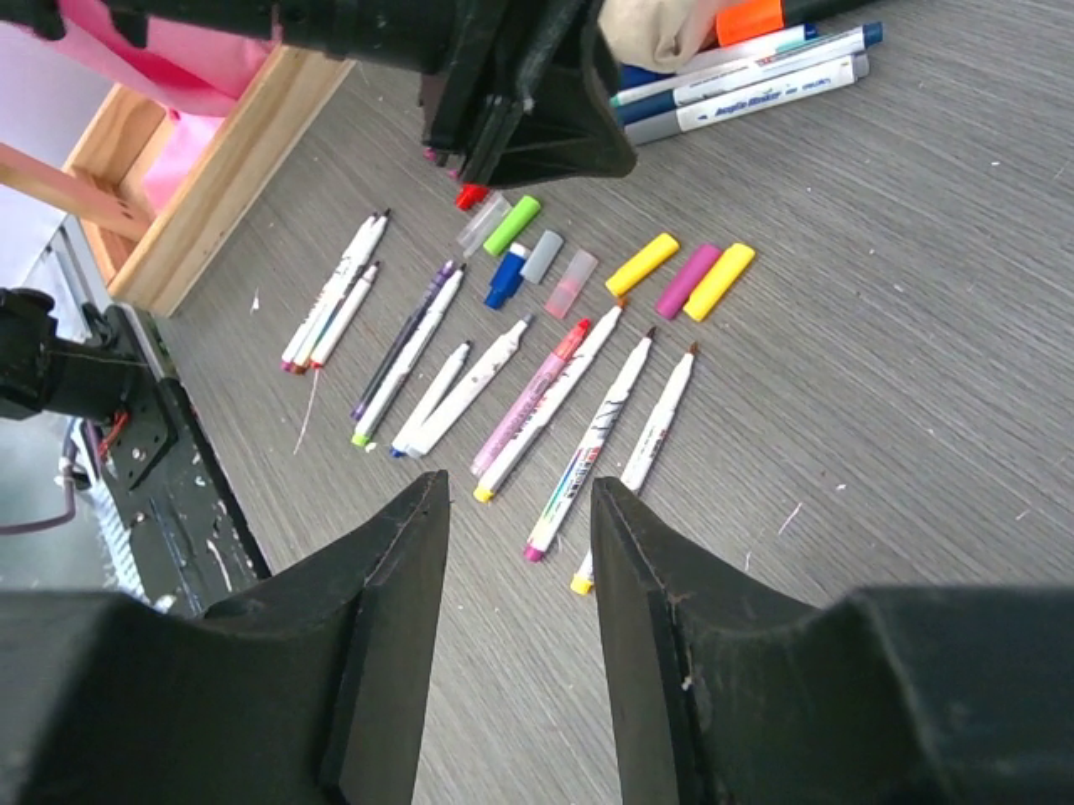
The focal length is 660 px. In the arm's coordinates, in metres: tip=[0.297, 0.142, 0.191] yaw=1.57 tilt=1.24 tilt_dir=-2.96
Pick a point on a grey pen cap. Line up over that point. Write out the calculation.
Grey pen cap: at (549, 244)
Spot straight below the gripper: (711, 557)
Offset right in the picture ≈ -0.074 m
Offset up in the picture ≈ 0.179 m
Picture right, in the arm's axes = (cos(yaw), sin(yaw)) = (cos(1.57), sin(1.57)) = (0.001, 1.000)
Picture up, in the arm's axes = (-sin(yaw), cos(yaw)) = (-1.000, 0.001)
Move = offset right × picture right + offset up × picture up = -0.074 × (0.001, 1.000) + 0.179 × (-1.000, 0.001) = (-0.179, -0.074) m
Goal = tip + move = (0.297, 0.142) + (-0.179, -0.074) = (0.118, 0.068) m
Length of the move = √((-0.179)² + (-0.074)²) = 0.194 m
Lined up to begin with (within 0.02 m)? 0.194 ≥ 0.02, so no
